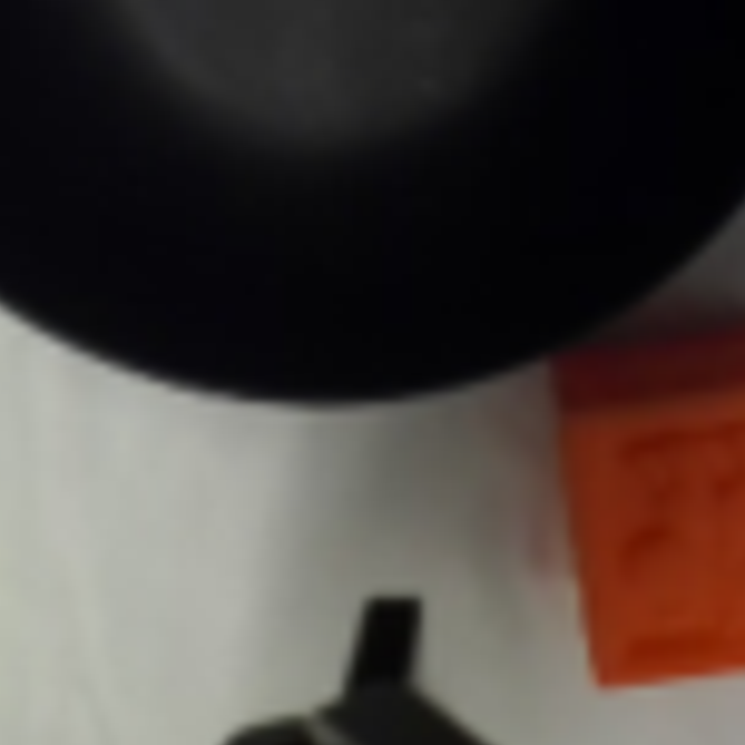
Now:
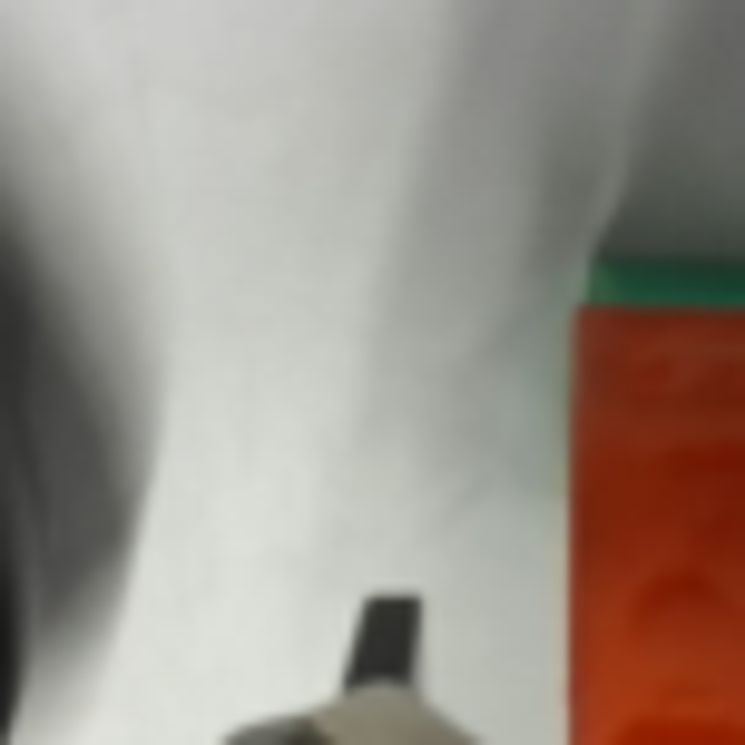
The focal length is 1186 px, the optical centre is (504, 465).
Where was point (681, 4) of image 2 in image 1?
out of view
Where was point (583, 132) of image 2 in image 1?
out of view
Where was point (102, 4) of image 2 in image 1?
out of view
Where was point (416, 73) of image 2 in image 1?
out of view
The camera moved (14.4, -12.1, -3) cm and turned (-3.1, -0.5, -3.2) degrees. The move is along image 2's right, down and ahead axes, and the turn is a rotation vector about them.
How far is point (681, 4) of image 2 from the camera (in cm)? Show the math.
Same point in image 1: out of view, so can't triangulate
Estimated depth ≈ 22.3 cm
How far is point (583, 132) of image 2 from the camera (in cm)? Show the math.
Same point in image 1: out of view, so can't triangulate
Estimated depth ≈ 23.1 cm
